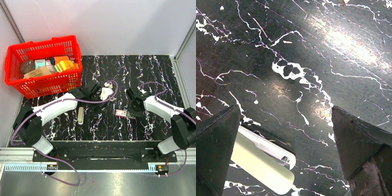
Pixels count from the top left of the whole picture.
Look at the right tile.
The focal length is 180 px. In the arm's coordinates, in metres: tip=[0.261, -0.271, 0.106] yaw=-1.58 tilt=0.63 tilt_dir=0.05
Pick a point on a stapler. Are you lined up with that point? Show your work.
Stapler: at (263, 163)
Spot straight below the gripper: (288, 83)
Offset right in the image ≈ -0.028 m
Offset up in the image ≈ -0.090 m
Image right, in the arm's axes = (cos(yaw), sin(yaw)) = (cos(-1.58), sin(-1.58)) = (-0.009, -1.000)
Image up, in the arm's axes = (-sin(yaw), cos(yaw)) = (1.000, -0.009)
Move = offset right × image right + offset up × image up = -0.028 × (-0.009, -1.000) + (-0.090) × (1.000, -0.009) = (-0.090, 0.029) m
New position = tip + move = (0.261, -0.271) + (-0.090, 0.029) = (0.171, -0.242) m
Length of the move = √((-0.090)² + 0.029²) = 0.095 m
Lined up (within 0.02 m)? 0.095 ≥ 0.02, so no
